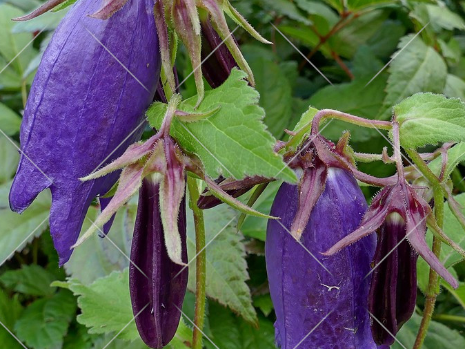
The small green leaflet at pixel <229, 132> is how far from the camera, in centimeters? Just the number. 15.5
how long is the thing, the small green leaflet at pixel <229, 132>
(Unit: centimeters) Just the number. 3.0
